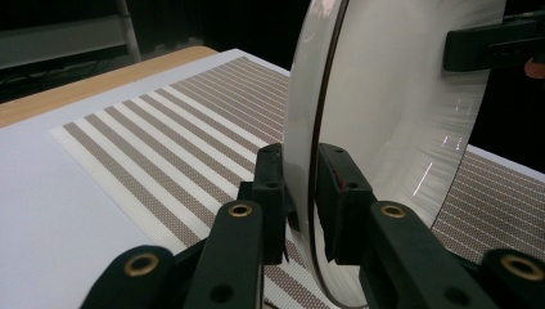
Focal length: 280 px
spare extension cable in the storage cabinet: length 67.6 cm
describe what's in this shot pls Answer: A black gripper holds a white plate with a dark rim by its edge above a table with a brown and white striped mat, with another black gripper part touching the plate at the upper right.
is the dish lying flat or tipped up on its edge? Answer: tipped up on its edge
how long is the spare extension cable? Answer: The spare extension cable is 67.6 cm long.
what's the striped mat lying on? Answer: the table
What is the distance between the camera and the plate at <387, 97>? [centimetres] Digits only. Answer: 17.0
